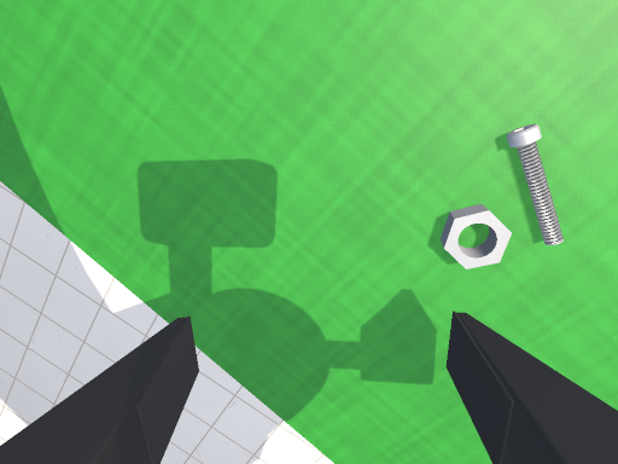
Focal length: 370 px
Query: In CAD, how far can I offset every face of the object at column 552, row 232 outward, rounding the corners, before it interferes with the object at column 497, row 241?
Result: 0.8 centimeters.
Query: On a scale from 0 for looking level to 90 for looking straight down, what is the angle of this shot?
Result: 69 deg.
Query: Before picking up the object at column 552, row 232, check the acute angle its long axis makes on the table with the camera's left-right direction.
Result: 66 deg.
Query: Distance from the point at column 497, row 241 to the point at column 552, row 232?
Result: 1.5 centimeters.
